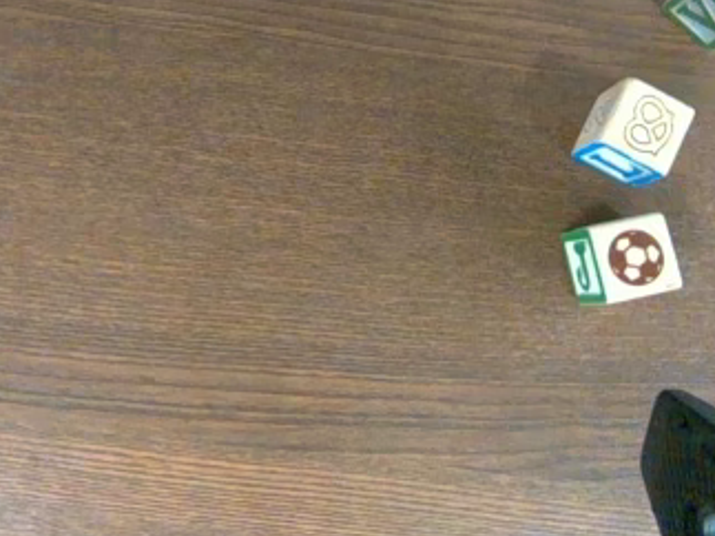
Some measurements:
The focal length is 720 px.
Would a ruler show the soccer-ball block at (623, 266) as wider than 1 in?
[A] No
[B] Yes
[B] Yes
